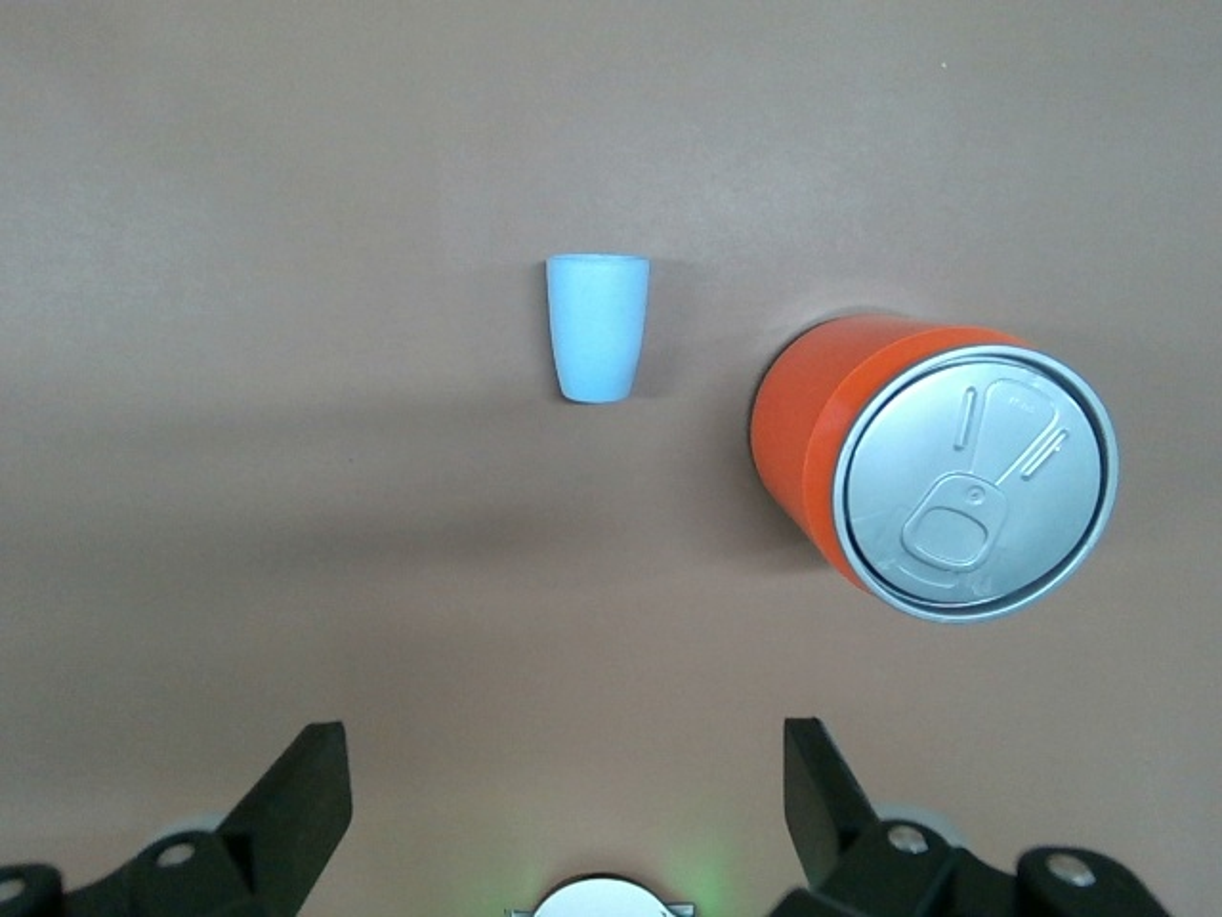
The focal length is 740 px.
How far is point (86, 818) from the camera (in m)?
0.706
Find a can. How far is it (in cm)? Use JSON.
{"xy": [940, 457], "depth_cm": 41.8}
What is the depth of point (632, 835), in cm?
71.4
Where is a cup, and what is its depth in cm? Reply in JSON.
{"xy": [596, 291], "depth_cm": 52.5}
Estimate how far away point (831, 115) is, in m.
0.560
